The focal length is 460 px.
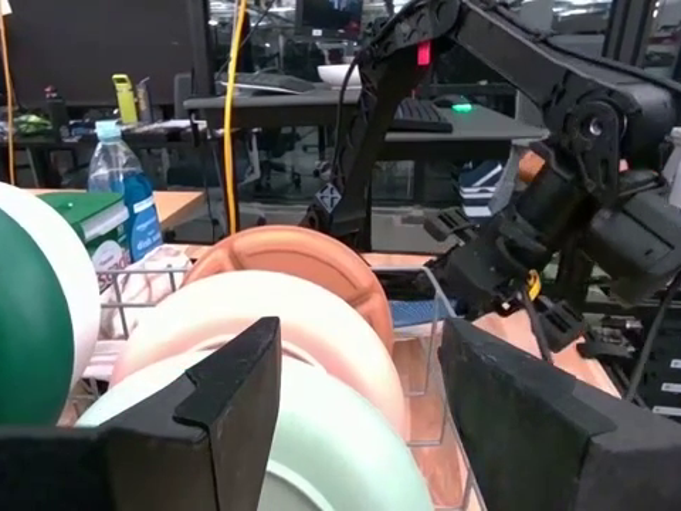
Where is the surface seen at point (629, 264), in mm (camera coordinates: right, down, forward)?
(218, 7, 363)

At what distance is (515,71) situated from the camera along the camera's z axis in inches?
16.39

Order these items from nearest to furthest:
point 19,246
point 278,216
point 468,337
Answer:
point 468,337
point 19,246
point 278,216

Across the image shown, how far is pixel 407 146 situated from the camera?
102.5 cm

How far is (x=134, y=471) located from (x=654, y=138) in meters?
0.425

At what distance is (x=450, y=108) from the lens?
1418 millimetres

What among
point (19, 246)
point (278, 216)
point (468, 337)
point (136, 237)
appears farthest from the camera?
point (278, 216)

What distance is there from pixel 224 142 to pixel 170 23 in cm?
220.5

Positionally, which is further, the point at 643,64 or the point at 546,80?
the point at 643,64

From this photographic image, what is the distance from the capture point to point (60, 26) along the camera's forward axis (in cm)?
282.3

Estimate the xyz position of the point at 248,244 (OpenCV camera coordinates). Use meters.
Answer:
(-0.077, -0.009, 0.381)

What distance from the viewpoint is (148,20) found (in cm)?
277.6

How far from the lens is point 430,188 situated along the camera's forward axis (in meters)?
3.531

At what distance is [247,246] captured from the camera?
1.247 ft

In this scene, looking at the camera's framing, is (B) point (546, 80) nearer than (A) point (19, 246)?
No

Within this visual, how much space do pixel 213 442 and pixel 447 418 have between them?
46.6 cm

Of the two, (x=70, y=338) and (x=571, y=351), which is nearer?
(x=70, y=338)

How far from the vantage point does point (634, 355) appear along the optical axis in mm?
707

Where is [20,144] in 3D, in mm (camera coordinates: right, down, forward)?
(-1548, -540, 2099)

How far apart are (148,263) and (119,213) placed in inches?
2.91

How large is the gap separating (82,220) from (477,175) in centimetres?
293.4

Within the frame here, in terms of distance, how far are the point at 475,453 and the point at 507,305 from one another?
38.0cm

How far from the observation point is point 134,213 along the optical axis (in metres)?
0.626
